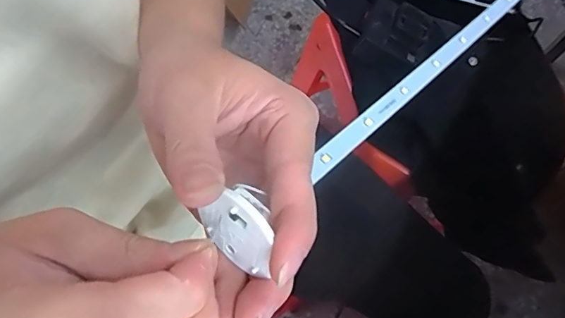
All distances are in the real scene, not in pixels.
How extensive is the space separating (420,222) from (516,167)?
5.06 inches

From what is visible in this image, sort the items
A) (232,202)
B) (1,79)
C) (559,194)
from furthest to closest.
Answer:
(559,194) → (1,79) → (232,202)

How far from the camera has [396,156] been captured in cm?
55.4

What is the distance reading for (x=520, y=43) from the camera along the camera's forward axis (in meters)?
0.576

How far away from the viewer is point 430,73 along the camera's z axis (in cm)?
24.7

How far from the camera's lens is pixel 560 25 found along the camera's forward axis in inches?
46.83

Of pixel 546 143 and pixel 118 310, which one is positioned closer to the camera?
pixel 118 310

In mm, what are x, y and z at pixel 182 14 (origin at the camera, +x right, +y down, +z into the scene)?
(-51, -74, 234)

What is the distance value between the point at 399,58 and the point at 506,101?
0.146 m

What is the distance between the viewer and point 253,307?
0.158m

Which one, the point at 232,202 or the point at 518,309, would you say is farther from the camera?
the point at 518,309

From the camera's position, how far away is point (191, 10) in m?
0.236

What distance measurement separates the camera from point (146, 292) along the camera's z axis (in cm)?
13.5

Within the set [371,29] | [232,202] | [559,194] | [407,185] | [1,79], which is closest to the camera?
[232,202]

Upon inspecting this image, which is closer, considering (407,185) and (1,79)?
(1,79)

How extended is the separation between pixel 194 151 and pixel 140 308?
0.178 ft

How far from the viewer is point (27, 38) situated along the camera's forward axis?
0.243 metres

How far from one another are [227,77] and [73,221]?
8.2 cm

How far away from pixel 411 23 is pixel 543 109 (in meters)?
0.191

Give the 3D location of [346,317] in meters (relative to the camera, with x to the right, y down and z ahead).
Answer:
(0.129, 0.317, 0.931)

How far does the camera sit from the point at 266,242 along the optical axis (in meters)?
0.152

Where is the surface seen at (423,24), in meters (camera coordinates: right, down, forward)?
(0.156, -0.149, 0.513)

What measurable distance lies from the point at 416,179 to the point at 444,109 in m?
0.098
